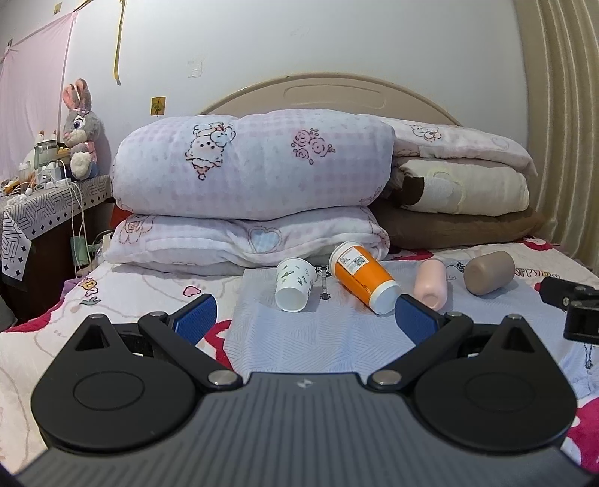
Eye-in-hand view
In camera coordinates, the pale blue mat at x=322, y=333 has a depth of 39.4 centimetres.
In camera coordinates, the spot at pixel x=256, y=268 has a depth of 59.1 centimetres.
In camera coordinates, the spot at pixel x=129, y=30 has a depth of 90.5 centimetres.
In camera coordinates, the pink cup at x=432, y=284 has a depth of 42.1 centimetres.
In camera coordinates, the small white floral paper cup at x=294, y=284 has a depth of 44.3 centimetres.
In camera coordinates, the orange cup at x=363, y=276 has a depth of 45.0 centimetres.
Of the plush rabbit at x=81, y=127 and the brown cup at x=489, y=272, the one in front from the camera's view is the brown cup.
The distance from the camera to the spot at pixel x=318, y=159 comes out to 52.9 centimetres.
